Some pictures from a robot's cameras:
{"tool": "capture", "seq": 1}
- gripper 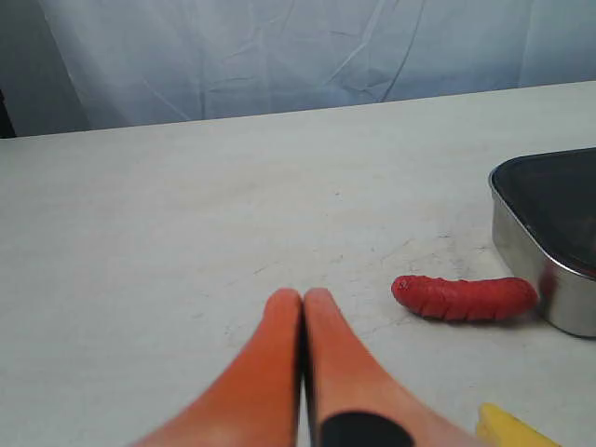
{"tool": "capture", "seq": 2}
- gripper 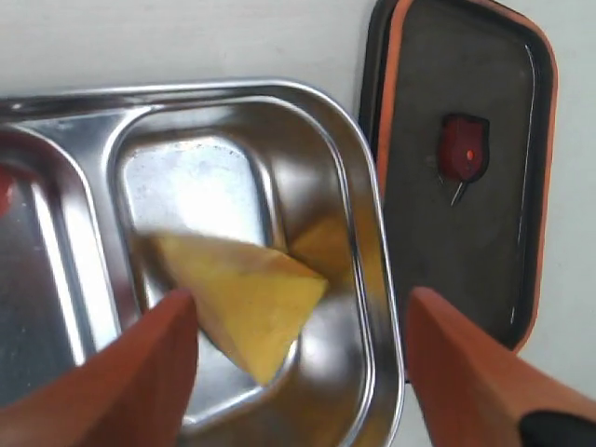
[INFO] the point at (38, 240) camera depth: 0.168 metres
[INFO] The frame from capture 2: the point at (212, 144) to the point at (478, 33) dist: 0.195 metres
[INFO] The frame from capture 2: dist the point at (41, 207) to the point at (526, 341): 0.298 metres
